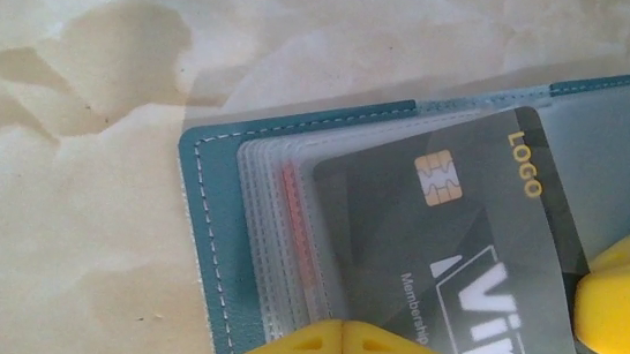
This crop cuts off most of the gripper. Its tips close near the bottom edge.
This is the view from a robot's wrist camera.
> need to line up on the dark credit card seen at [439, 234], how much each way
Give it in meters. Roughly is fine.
right by 0.02 m, up by 0.02 m
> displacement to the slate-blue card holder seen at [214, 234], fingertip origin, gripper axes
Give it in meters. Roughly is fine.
left by 0.03 m, up by 0.02 m, forward by 0.01 m
